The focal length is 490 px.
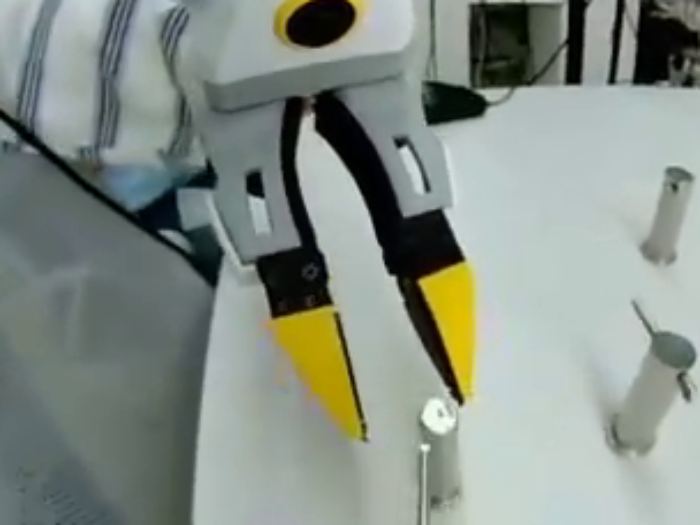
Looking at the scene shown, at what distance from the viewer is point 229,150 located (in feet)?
0.557

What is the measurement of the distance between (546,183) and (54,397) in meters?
0.363

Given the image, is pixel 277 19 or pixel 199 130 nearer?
pixel 277 19

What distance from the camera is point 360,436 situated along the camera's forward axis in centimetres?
15.4

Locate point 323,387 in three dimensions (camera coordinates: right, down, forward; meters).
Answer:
(-0.009, 0.040, 0.154)

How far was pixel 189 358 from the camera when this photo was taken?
0.280 metres

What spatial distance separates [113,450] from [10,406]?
5.8cm

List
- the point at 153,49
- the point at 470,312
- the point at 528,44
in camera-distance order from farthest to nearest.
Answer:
the point at 528,44
the point at 153,49
the point at 470,312

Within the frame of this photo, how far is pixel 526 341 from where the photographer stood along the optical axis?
244 mm

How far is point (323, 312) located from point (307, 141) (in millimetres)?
360

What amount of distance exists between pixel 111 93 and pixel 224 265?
152 millimetres

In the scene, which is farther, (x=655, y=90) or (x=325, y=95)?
(x=655, y=90)

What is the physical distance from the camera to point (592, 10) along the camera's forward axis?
5.274 feet

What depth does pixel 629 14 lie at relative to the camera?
163.2 centimetres

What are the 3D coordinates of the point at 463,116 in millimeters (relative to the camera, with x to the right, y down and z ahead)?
(112, -152, 475)

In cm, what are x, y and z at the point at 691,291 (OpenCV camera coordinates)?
(21.1, 1.2, 25.0)

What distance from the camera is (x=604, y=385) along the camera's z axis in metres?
0.213

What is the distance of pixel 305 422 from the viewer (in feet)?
0.750

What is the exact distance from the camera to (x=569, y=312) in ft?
0.837

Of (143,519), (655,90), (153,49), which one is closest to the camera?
(143,519)

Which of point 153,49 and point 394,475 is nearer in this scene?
point 394,475

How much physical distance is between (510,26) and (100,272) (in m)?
2.259

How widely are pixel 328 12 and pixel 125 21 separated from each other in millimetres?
143
